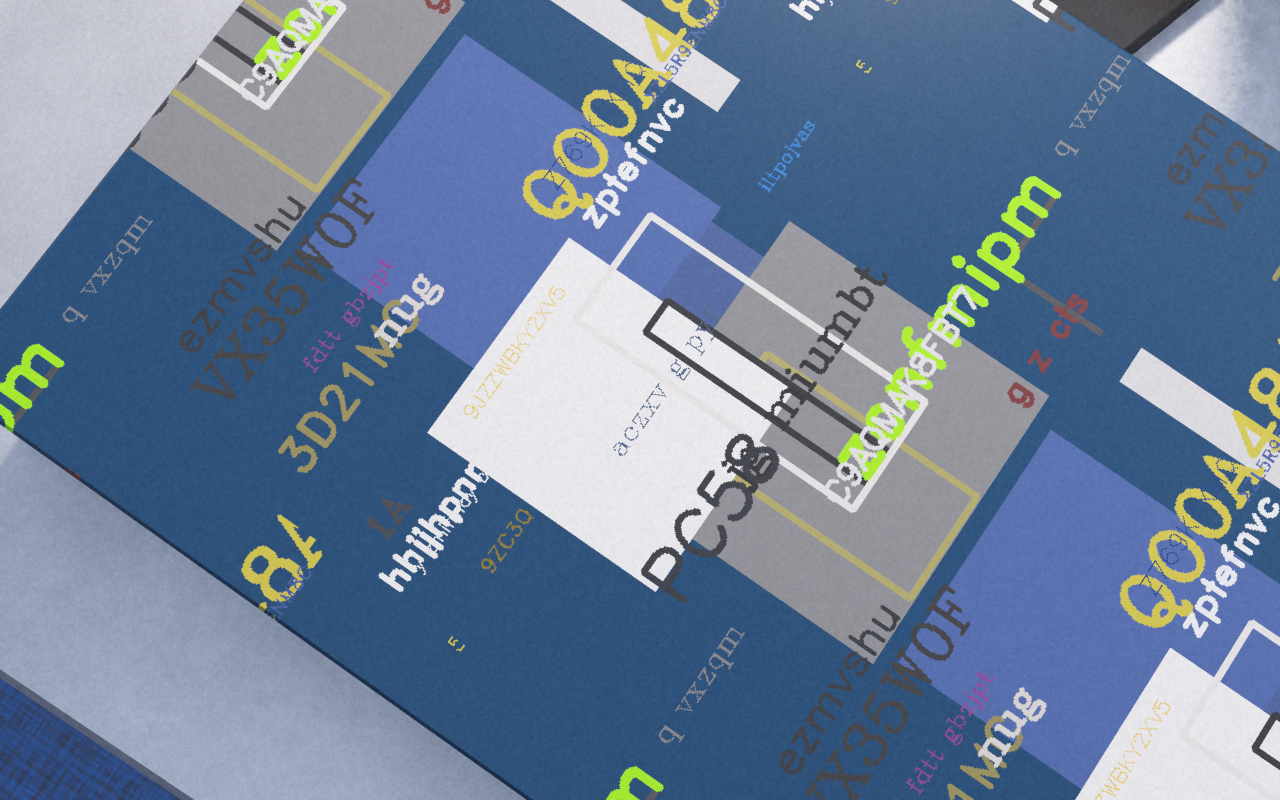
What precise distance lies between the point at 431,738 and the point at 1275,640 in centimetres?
18.6

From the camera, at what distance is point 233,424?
337mm

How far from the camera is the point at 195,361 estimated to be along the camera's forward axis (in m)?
0.339

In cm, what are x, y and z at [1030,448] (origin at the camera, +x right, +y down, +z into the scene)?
(8.1, 1.0, 34.2)

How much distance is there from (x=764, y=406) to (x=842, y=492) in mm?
24

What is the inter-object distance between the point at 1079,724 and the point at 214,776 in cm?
19.3

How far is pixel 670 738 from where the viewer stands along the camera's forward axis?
0.329 m

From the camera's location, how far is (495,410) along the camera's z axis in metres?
0.340

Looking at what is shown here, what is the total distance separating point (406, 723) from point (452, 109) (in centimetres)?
14.1

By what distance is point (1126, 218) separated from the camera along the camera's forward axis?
351mm

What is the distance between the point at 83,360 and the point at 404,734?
0.370 feet

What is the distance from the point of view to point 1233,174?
1.158 ft

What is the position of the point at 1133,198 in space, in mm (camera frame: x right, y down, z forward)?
(106, -43, 352)

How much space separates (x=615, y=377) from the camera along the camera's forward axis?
34.2 cm

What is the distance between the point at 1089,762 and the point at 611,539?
0.106 m

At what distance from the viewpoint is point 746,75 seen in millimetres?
353

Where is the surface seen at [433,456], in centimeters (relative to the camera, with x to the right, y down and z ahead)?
(-4.2, 1.2, 33.8)

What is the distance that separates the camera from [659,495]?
338 mm
